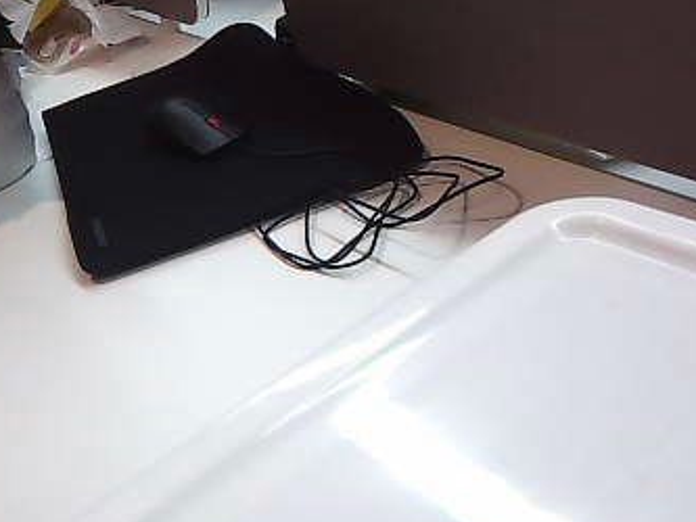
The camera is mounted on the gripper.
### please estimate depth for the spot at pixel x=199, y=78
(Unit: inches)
Roughly 37.0 inches

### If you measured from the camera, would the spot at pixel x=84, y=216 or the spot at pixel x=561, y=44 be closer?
The spot at pixel x=561, y=44

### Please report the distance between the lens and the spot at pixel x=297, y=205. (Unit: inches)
Roughly 29.0 inches

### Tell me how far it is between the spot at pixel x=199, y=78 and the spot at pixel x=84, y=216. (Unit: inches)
Roughly 9.1 inches

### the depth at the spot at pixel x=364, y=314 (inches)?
Roughly 24.3 inches

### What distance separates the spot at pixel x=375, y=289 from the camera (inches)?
Roughly 25.1 inches

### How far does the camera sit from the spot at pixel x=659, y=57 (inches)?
Roughly 24.0 inches

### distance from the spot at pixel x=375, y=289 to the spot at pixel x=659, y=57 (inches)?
Roughly 8.6 inches

